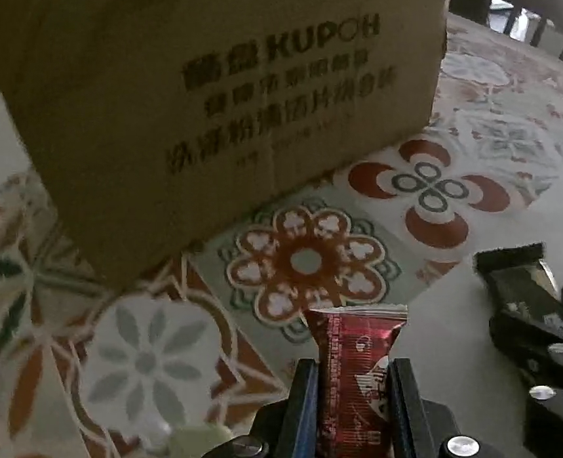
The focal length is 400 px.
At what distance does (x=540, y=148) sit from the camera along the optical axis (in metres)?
0.249

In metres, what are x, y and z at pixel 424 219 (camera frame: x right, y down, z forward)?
(0.077, -0.006, 0.209)

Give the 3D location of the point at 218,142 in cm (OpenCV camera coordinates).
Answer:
(-2.9, -3.9, 17.7)

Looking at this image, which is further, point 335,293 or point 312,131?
point 312,131

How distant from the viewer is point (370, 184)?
232 mm

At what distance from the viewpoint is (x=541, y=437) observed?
0.253ft

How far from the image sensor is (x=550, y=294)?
15.3 cm

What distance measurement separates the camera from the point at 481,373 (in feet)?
0.475

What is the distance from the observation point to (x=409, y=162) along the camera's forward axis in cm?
24.4

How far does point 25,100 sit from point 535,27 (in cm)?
77.5

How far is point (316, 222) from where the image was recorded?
215mm

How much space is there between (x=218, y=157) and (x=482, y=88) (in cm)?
26.2

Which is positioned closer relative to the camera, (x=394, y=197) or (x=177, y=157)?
(x=177, y=157)

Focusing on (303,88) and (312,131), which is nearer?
(303,88)

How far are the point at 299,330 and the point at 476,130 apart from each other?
20.2 centimetres

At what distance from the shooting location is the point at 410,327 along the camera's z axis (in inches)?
6.50

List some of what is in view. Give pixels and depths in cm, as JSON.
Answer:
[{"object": "black packet", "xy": [516, 276], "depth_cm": 16.3}, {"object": "brown cardboard box", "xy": [227, 86], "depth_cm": 16.2}, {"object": "small red snack packet", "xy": [358, 342], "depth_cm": 11.6}, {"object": "flower-patterned mat", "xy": [293, 263], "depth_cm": 19.7}]

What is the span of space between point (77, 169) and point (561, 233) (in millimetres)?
246
